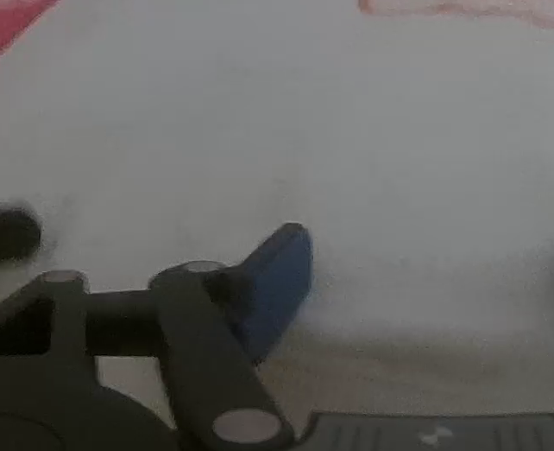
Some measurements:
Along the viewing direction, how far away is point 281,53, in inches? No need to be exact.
11 in
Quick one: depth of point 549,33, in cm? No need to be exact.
25 cm
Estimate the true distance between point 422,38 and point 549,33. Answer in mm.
56 mm
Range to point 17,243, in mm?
190 mm
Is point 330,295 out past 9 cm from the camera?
yes
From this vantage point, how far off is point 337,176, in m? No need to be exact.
0.20 m
